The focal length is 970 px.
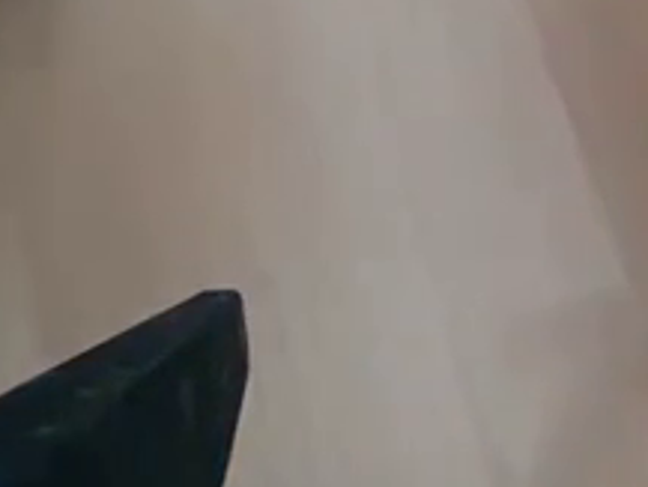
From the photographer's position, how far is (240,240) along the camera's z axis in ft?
0.796

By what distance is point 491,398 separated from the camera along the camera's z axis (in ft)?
0.730

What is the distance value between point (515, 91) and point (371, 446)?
0.100 meters

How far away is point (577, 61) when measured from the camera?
0.835 feet

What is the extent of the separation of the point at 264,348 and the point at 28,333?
5.4cm

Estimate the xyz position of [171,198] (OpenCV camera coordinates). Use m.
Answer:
(-0.036, -0.011, 0.248)

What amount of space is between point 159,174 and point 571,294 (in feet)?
0.350

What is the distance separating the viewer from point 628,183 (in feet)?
0.786

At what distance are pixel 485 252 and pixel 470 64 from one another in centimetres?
5.5

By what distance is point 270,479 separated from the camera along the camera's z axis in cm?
22.0

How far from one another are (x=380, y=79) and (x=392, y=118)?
1.3 cm

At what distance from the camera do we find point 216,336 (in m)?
0.102

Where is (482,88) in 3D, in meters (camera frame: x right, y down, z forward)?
(0.043, -0.042, 0.253)

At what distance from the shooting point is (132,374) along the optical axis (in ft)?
0.281

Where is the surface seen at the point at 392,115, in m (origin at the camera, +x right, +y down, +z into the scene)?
(0.019, -0.034, 0.252)

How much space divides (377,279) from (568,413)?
0.056 m

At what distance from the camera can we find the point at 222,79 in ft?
0.855

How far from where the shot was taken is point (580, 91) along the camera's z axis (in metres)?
0.251
